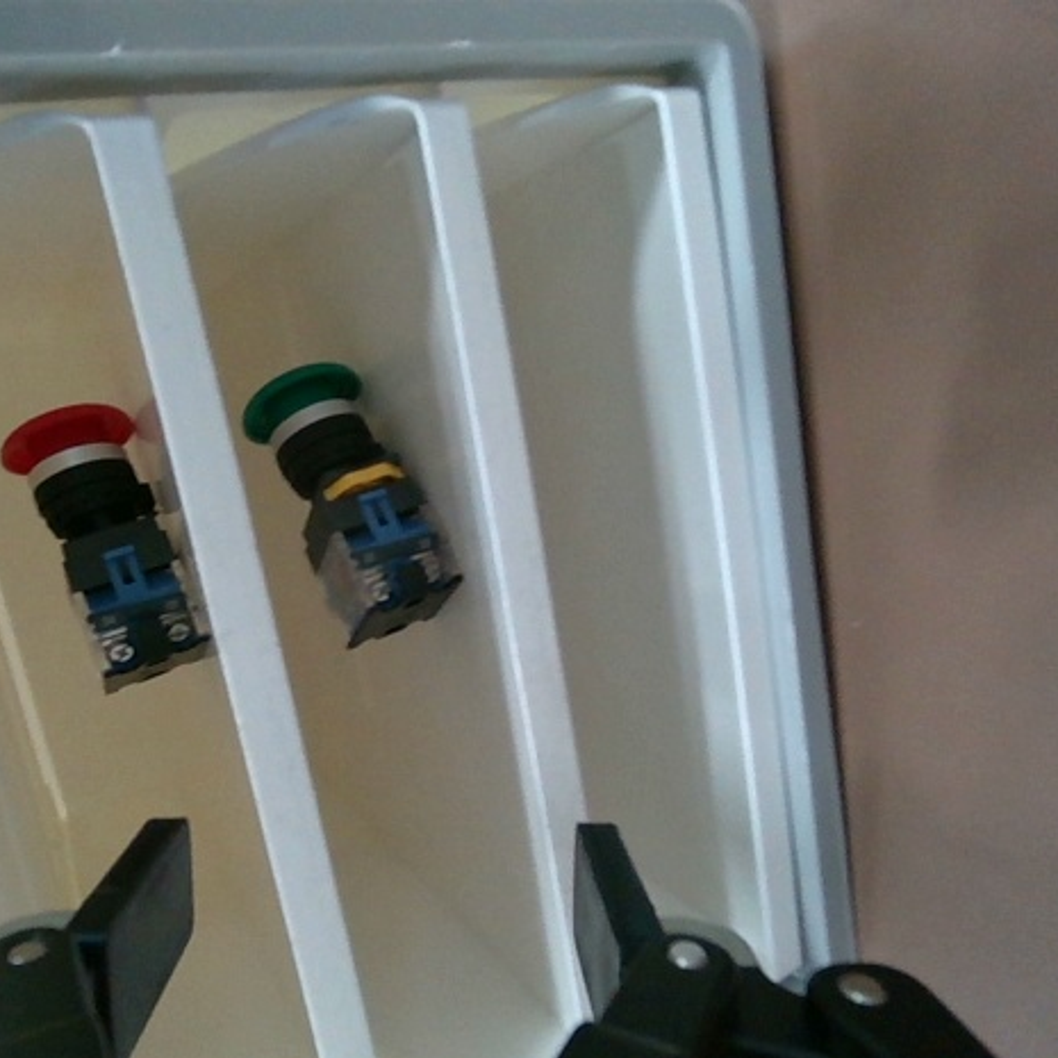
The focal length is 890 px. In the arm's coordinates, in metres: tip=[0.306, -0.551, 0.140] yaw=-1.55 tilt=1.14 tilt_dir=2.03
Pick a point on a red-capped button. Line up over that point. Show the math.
Red-capped button: at (92, 422)
Going straight down, the gripper lands at: (901, 669)
Error right in the picture ~ -0.158 m
Error up in the picture ~ 0.047 m
Picture right, in the arm's axes = (cos(yaw), sin(yaw)) = (cos(-1.55), sin(-1.55)) = (0.021, -1.000)
Picture up, in the arm's axes = (-sin(yaw), cos(yaw)) = (1.000, 0.021)
Move = error right * picture right + error up * picture up = -0.158 * (0.021, -1.000) + 0.047 * (1.000, 0.021) = (0.044, 0.159) m
New position = tip + move = (0.306, -0.551) + (0.044, 0.159) = (0.350, -0.392) m
Distance to move = sqrt(0.044**2 + 0.159**2) = 0.165 m
Lined up already (within 0.02 m)? 0.165 >= 0.02, so no
